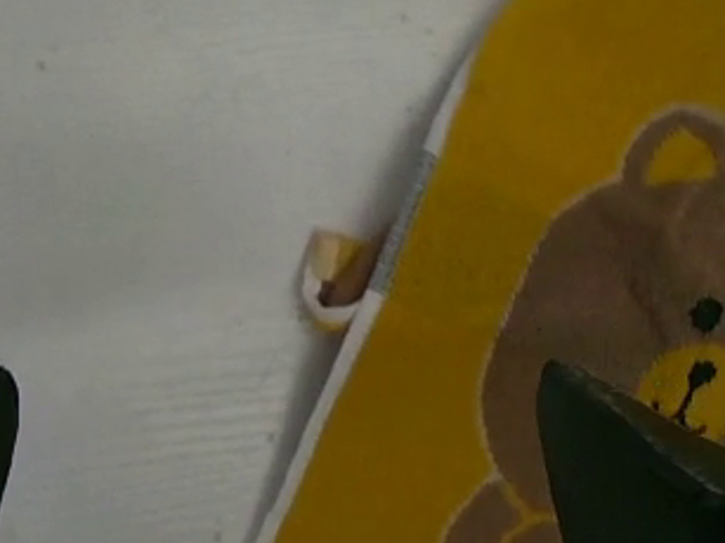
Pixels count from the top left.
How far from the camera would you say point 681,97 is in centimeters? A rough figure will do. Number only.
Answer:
31
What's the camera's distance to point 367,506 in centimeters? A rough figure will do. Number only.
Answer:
31
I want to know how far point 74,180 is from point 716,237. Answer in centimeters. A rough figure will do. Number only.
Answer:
21
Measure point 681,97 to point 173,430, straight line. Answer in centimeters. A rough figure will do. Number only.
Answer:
20
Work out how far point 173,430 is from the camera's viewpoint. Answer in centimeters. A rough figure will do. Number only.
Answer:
30
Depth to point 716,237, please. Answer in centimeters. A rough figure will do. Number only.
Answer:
31
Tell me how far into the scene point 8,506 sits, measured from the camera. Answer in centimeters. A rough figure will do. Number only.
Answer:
28
